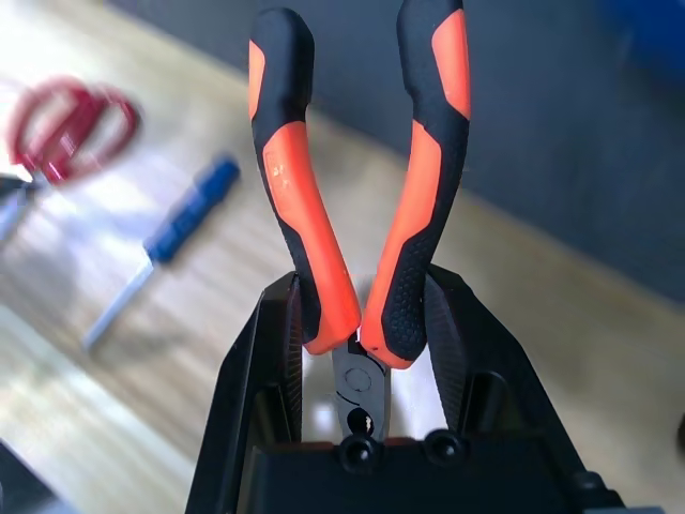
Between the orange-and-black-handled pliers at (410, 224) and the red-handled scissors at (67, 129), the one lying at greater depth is the red-handled scissors.
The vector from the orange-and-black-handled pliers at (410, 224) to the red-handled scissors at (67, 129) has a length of 12.5 inches.
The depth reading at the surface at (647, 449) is 9.5 inches.
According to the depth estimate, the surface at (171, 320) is 10.5 inches from the camera.
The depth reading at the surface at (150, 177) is 12.1 inches.
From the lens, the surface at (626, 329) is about 10.6 inches away.
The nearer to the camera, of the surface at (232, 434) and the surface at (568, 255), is the surface at (232, 434).
